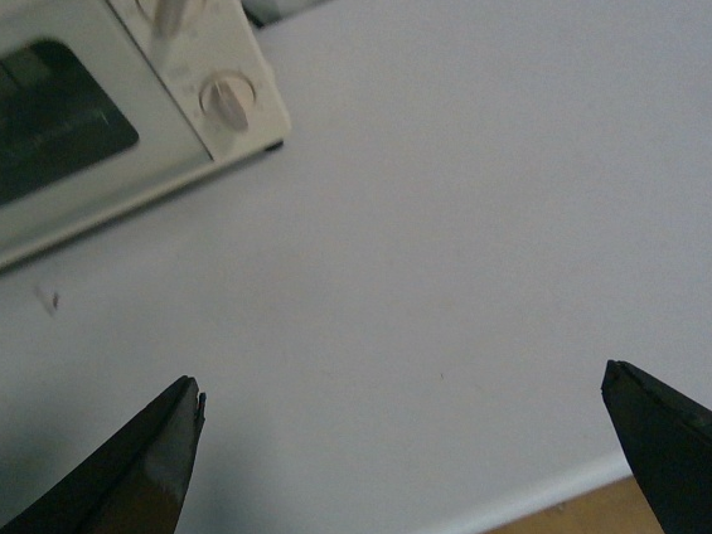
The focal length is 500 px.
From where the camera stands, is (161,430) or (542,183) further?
(542,183)

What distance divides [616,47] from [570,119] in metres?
0.076

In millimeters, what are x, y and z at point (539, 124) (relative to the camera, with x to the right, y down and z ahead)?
(124, -96, 341)

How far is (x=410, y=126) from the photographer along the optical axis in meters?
0.366

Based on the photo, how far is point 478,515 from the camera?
8.85 inches

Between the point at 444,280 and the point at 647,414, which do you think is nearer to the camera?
the point at 647,414

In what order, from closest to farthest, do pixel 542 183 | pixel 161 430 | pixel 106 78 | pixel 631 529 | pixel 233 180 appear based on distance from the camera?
pixel 161 430 < pixel 631 529 < pixel 106 78 < pixel 542 183 < pixel 233 180

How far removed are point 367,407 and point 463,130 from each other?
20.4 centimetres

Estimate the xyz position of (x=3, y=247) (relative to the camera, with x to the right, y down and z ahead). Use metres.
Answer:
(-0.245, -0.014, 0.338)

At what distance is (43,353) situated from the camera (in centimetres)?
32.6

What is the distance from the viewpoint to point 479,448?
23.9 centimetres

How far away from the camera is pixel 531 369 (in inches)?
9.99

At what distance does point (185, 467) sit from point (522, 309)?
0.219m

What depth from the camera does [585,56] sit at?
1.193ft

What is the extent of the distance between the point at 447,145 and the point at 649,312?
0.165m

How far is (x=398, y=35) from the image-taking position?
423 mm

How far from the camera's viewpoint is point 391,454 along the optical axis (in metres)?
0.246

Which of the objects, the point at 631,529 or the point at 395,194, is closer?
the point at 631,529

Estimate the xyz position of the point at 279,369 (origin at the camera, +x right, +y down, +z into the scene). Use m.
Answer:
(-0.044, 0.058, 0.284)

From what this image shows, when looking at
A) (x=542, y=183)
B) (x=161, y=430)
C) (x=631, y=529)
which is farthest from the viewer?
(x=542, y=183)

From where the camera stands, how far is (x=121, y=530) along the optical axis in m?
0.069

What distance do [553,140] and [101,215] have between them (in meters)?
0.309
